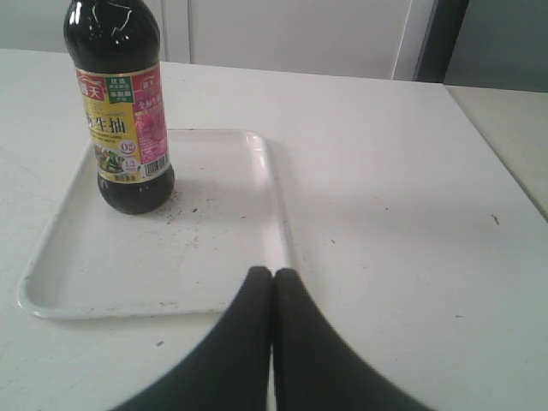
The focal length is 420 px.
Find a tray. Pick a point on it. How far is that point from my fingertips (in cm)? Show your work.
Where the fingertips would meet: at (271, 299), depth ~ 12.0 cm
Tray: at (177, 259), depth ~ 34.4 cm
Ahead = object depth - fingertip depth = 34.4 - 12.0 = 22.4 cm
Right of the fingertips ~ -7.7 cm
Down from the fingertips ~ 2.7 cm
Total distance = sqrt(ahead**2 + right**2 + down**2) = sqrt(22.4**2 + (-7.7)**2 + 2.7**2) = 23.8 cm
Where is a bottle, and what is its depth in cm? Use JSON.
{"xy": [111, 34], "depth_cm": 28.9}
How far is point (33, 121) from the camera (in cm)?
51.3
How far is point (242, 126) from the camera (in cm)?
53.9
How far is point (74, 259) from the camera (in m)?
0.335
